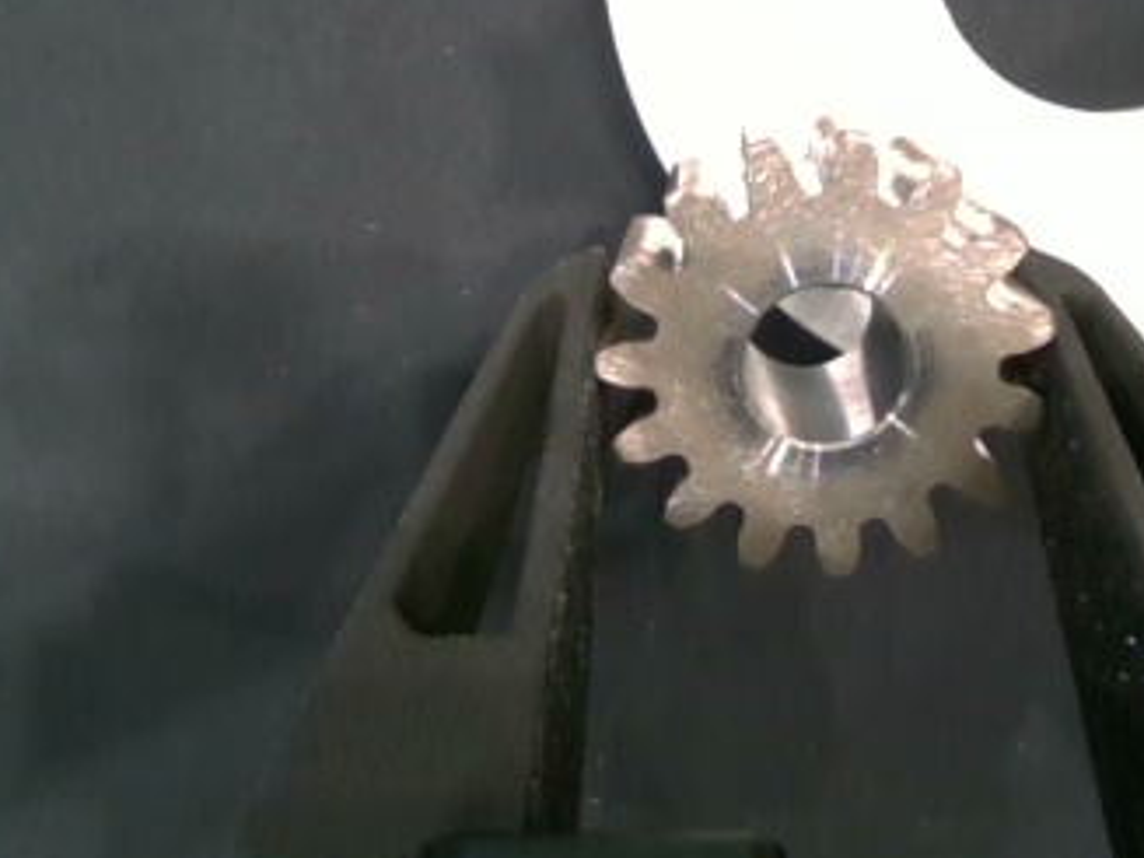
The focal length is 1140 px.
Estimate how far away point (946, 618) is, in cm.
17.5
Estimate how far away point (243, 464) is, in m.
0.178
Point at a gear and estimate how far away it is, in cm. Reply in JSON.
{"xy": [823, 372], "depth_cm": 10.9}
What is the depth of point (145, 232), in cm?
17.1
